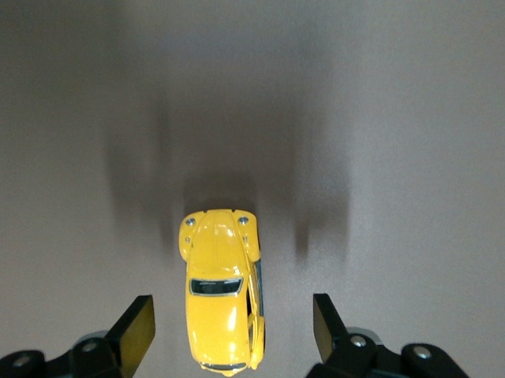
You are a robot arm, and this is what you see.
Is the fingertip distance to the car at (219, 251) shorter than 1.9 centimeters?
No
